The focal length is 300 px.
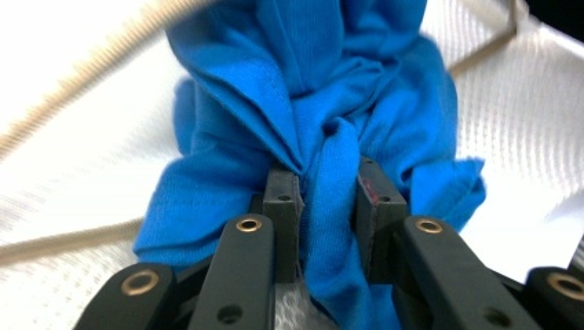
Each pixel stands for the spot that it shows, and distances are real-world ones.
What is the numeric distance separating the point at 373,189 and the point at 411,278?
24mm

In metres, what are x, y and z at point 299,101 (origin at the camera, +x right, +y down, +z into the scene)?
(0.002, -0.021, 0.097)

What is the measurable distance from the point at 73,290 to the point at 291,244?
7.7 centimetres

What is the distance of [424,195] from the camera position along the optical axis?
0.097 metres

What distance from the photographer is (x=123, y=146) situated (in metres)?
0.133

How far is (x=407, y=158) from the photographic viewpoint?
10.5 centimetres

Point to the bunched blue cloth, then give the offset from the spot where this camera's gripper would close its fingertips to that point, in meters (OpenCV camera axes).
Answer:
(310, 103), offset (-0.004, -0.027, -0.017)

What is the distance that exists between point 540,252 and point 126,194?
186 mm

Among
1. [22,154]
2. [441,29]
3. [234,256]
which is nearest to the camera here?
[234,256]

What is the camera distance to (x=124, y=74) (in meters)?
0.157

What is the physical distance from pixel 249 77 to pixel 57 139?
102 millimetres

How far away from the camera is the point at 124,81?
0.154 meters

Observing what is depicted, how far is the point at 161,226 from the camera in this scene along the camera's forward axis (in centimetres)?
8.4

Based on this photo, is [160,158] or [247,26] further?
[160,158]

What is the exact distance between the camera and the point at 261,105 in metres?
0.083

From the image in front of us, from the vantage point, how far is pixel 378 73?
113 mm

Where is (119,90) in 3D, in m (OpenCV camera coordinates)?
(-0.088, -0.038, 0.151)
